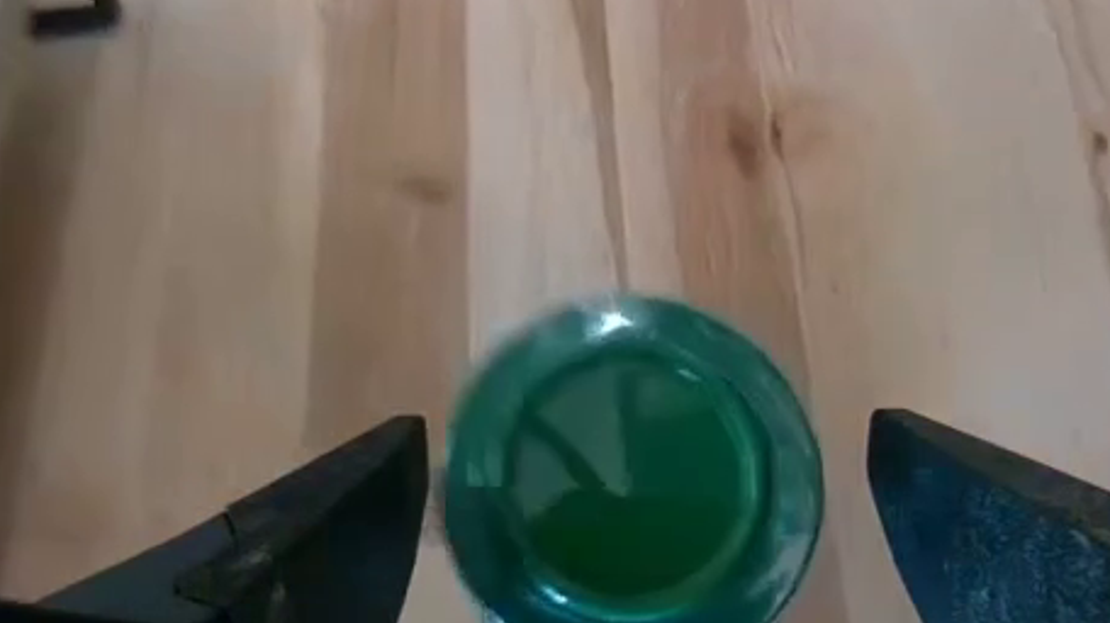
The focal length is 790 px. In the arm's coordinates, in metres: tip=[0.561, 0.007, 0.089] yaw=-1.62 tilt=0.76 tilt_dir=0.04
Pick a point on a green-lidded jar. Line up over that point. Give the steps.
Green-lidded jar: at (636, 473)
Going straight down, the gripper lands at: (639, 446)
Error right in the picture ≈ -0.001 m
Error up in the picture ≈ -0.007 m
Picture right, in the arm's axes = (cos(yaw), sin(yaw)) = (cos(-1.62), sin(-1.62)) = (-0.049, -0.999)
Picture up, in the arm's axes = (-sin(yaw), cos(yaw)) = (0.999, -0.049)
Move = error right × picture right + error up × picture up = -0.001 × (-0.049, -0.999) + (-0.007) × (0.999, -0.049) = (-0.007, 0.001) m
Goal = tip + move = (0.561, 0.007) + (-0.007, 0.001) = (0.554, 0.008) m
Length of the move = √((-0.007)² + 0.001²) = 0.007 m
Lined up before moving (within 0.02 m)? 0.007 < 0.02, so yes
